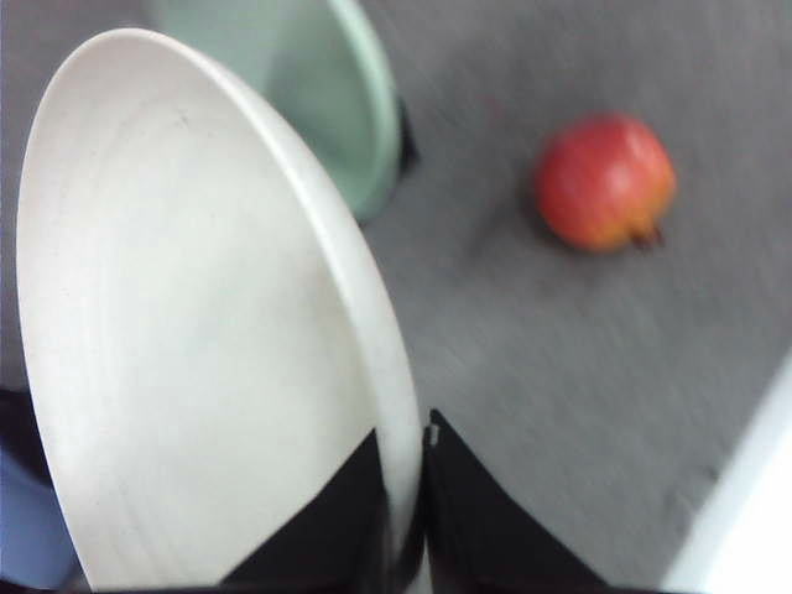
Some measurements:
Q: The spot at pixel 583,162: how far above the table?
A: 5.8 cm.
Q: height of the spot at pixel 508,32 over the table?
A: 0.0 cm.
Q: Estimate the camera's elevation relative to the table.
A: 36.7 cm.
